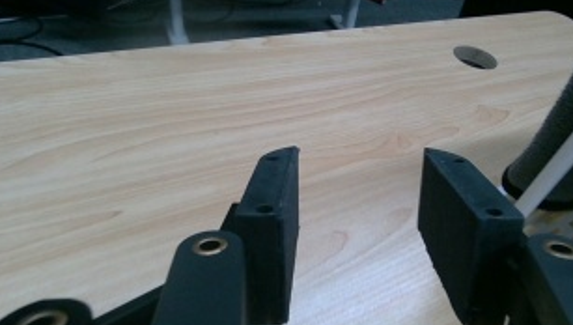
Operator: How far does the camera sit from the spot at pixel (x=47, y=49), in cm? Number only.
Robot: 148
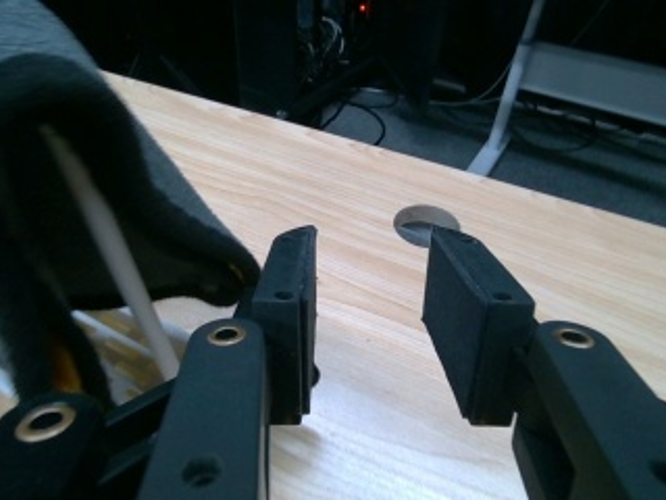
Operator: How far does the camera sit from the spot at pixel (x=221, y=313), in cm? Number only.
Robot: 28
